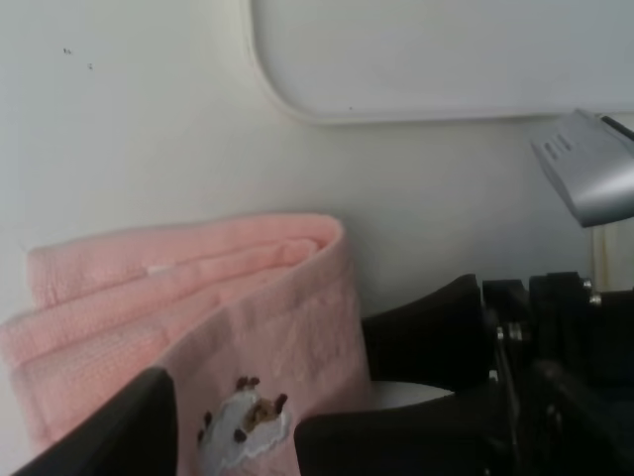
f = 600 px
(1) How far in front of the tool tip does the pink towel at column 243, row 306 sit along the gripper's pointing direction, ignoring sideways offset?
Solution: 5.3 centimeters.
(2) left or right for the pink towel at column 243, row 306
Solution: Left.
